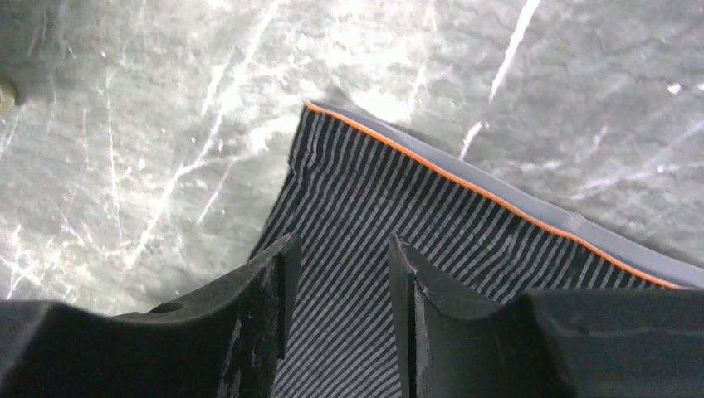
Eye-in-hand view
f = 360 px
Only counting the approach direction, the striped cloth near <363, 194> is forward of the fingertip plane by 2.1in.
